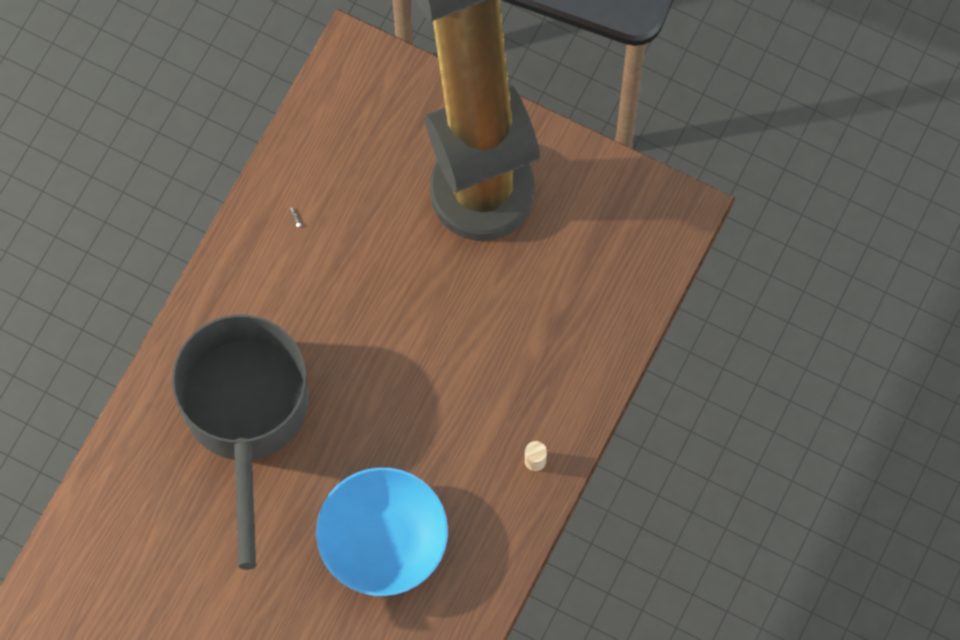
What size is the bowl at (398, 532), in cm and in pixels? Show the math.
Real size ≈ 16.5 cm
Edge pixels: (316, 532), (446, 532)
Size in pixels = 446 − 316 = 130 px
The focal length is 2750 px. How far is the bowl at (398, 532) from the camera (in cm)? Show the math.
Distance from the camera = focal length × real size ÷ size in pixels = 2750 × 16.5 ÷ 130 = 349.0 cm
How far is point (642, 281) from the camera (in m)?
3.63
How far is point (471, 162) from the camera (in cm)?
343.9
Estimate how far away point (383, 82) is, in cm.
372.4
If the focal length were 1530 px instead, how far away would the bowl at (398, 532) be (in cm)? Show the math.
Distance from the camera = focal length × real size ÷ size in pixels = 1530 × 16.5 ÷ 130 = 194.2 cm
